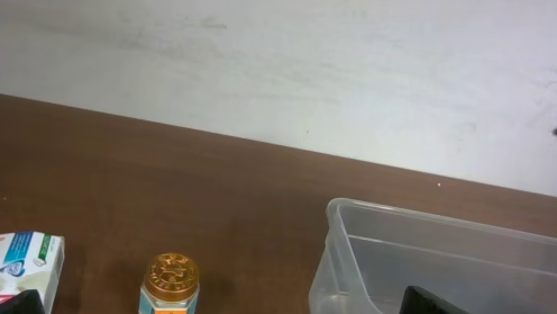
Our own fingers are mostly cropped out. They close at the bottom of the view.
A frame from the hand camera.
With 29 cm more along my pointing direction, would I still be short of the small gold-lidded jar?
a: No b: Yes

a: No

Is the small gold-lidded jar sitting left or right of the fingertips?
a: right b: left

b: left

